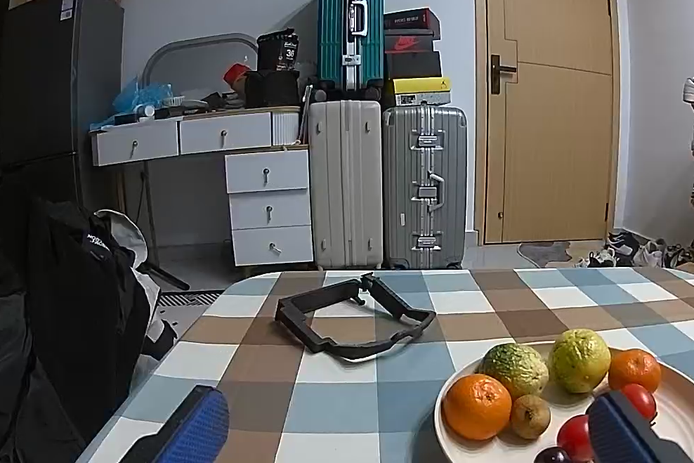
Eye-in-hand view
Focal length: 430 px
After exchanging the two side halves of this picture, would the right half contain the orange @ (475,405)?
no

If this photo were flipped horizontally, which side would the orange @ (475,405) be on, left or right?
left

